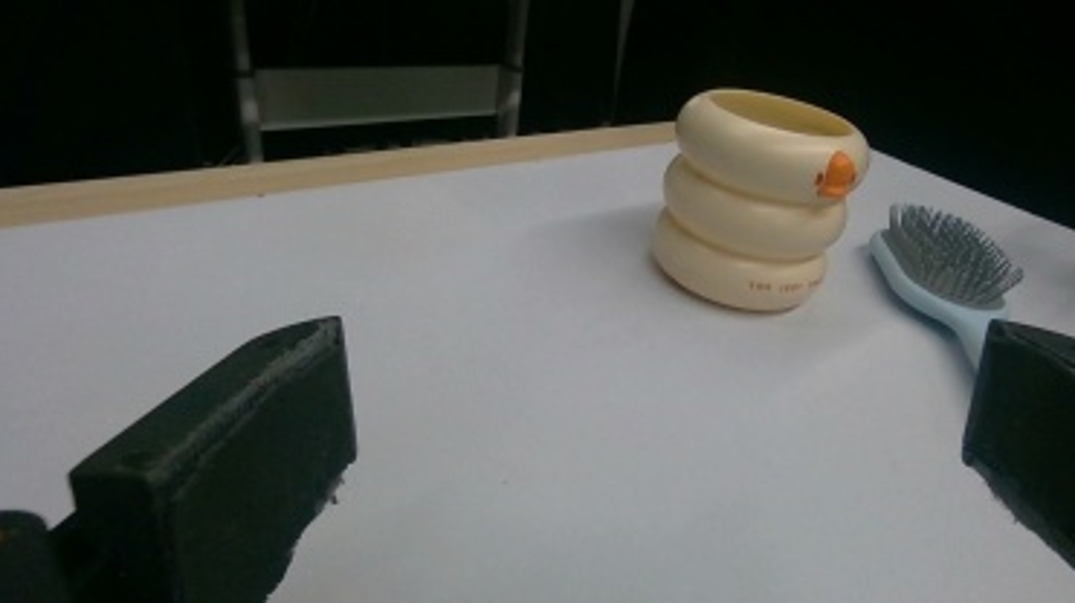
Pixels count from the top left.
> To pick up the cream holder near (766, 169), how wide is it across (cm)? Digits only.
9.7
